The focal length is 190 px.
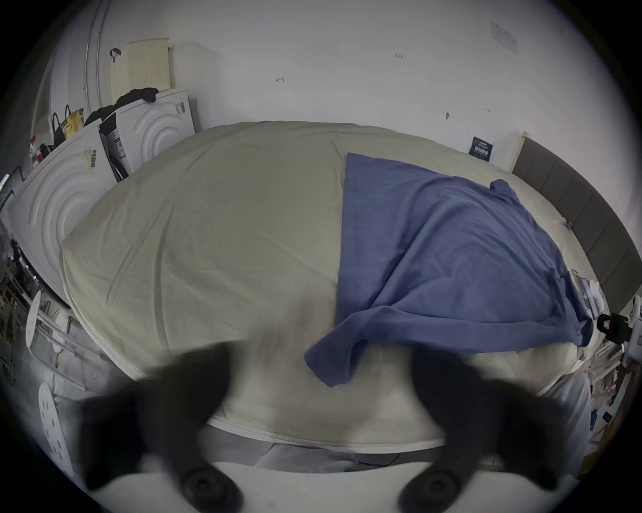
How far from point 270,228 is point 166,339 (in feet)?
0.642

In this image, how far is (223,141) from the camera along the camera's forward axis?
593 mm

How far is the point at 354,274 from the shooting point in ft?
0.694

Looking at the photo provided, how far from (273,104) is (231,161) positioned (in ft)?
2.601

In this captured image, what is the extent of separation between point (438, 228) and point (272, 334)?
29.1cm

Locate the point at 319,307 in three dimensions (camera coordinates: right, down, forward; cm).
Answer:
(-0.2, 5.0, 18.5)

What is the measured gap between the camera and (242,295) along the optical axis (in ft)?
0.620

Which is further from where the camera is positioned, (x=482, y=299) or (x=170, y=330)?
(x=482, y=299)

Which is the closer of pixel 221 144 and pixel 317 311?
pixel 317 311

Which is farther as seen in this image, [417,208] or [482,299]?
[417,208]

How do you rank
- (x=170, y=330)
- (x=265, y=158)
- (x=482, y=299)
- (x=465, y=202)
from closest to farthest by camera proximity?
(x=170, y=330), (x=482, y=299), (x=465, y=202), (x=265, y=158)

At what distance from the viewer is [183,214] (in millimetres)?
283

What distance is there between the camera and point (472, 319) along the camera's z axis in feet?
0.555

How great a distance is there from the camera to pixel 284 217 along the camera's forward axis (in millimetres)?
276

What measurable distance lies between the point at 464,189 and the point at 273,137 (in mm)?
639

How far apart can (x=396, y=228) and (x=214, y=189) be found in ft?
1.153

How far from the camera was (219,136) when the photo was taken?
666mm

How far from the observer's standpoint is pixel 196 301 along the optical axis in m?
0.180

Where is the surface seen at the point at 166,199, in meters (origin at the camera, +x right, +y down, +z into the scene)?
(-0.348, -0.130, 0.322)

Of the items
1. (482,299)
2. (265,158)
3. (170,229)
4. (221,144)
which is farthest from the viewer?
(221,144)

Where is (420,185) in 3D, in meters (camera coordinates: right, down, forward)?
(0.217, -0.158, 0.360)

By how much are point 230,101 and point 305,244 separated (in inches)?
50.78

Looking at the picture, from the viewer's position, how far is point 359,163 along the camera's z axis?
1.361 ft
